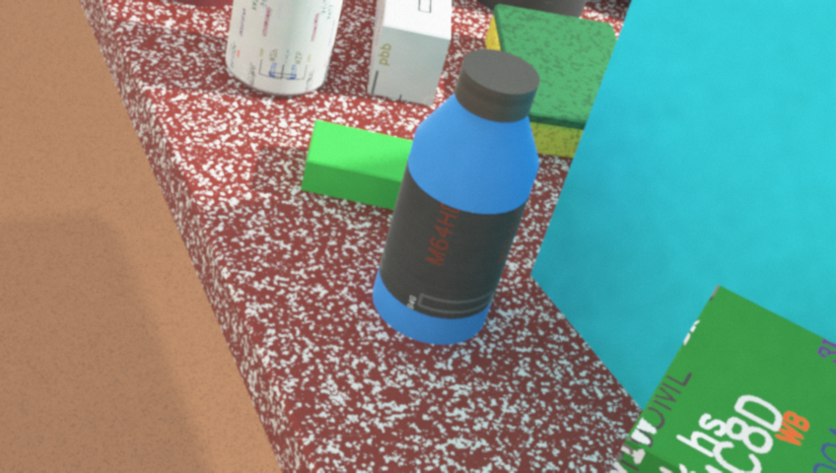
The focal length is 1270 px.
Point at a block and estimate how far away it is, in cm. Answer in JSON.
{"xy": [355, 165], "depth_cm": 58.3}
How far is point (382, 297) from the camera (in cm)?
53.2
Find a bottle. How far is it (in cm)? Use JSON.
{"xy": [460, 203], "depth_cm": 48.3}
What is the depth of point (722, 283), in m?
0.474
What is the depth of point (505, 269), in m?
0.578
